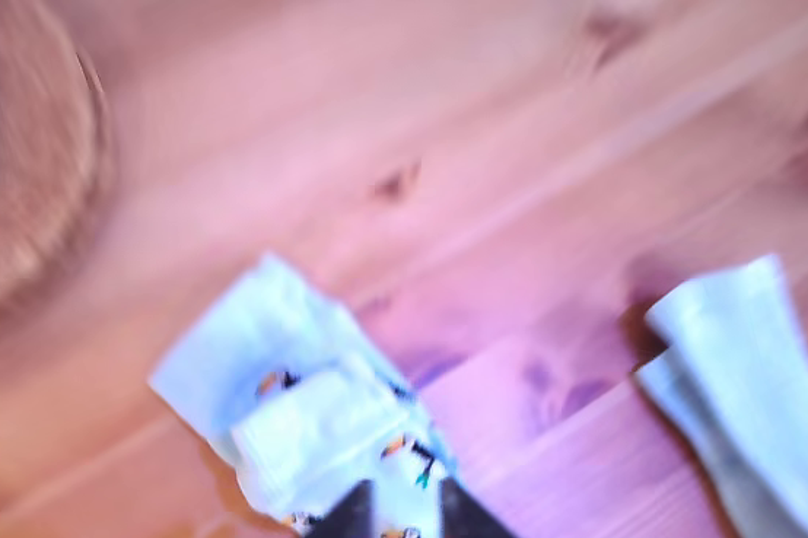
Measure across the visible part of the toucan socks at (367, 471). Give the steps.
Physical span ≈ 7.4 cm
Opposite edges: (292, 527), (432, 424)
Span in the image = sqrt((432 - 292)^2 + (527 - 424)^2) = 174 px
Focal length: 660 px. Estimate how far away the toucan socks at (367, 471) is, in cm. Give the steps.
Distance from the camera = focal length * physical span / span in the image = 660 * 7.4 / 174 = 28.1 cm
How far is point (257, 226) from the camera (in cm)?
30.4
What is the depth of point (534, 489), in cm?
29.6
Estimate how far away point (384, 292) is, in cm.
30.6
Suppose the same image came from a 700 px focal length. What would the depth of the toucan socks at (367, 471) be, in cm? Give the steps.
Distance from the camera = focal length * physical span / span in the image = 700 * 7.4 / 174 = 29.8 cm
